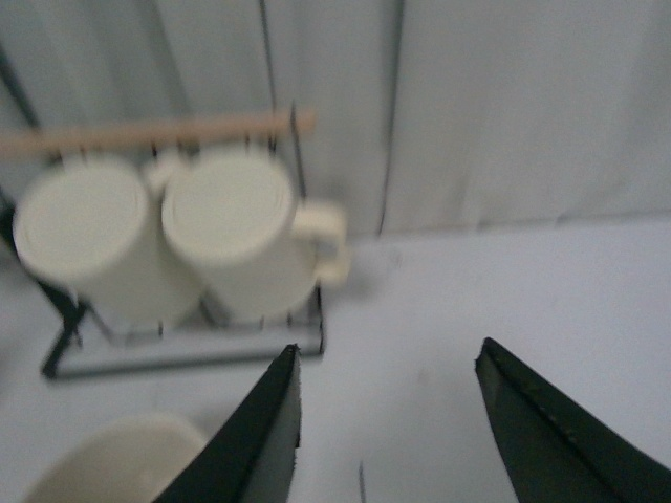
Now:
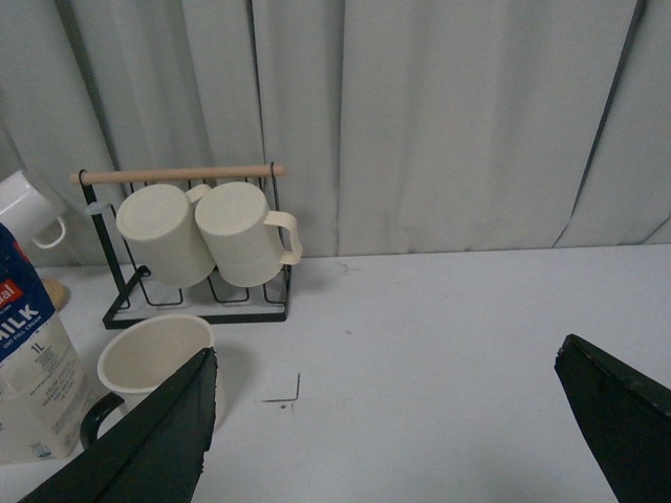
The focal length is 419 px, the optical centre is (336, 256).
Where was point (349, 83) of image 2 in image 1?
out of view
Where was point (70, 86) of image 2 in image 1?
out of view
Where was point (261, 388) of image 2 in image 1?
[303, 498]
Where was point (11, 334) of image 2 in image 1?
out of view
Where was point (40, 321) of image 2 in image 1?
out of view
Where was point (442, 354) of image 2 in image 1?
hidden
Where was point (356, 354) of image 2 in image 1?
[445, 420]
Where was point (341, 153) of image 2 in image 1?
[401, 85]
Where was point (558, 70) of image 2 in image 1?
out of view
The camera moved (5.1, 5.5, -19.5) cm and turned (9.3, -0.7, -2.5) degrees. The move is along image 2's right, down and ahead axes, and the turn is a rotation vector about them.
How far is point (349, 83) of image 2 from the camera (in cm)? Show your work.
In image 1: out of view, so can't triangulate
Depth ≈ 47.6 cm
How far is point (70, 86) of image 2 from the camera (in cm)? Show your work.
In image 1: out of view, so can't triangulate
Depth ≈ 46.9 cm
